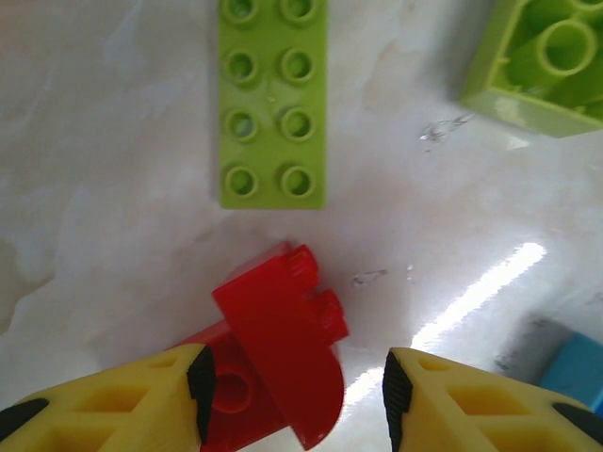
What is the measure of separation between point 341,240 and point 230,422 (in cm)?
6.3

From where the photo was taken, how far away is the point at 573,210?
0.375 ft

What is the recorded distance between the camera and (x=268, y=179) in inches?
4.33

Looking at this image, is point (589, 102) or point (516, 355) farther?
point (516, 355)

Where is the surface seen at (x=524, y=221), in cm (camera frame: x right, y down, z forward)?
(7.2, -0.2, 11.5)

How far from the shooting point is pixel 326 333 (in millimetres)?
97

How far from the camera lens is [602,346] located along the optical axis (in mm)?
104

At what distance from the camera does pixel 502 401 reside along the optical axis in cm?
6.8

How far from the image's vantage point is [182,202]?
12.1 cm

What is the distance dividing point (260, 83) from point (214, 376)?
0.267 feet

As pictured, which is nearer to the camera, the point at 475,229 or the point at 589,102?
the point at 589,102

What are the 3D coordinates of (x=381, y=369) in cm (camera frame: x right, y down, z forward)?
(2.9, 4.7, 12.3)

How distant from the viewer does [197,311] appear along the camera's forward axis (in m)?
0.12

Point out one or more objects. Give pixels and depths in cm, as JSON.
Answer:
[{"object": "lime green brick", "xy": [271, 104], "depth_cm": 10.8}]

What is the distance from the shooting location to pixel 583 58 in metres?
0.09

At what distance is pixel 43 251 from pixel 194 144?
6.4 cm

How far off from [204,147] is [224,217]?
2.3 centimetres
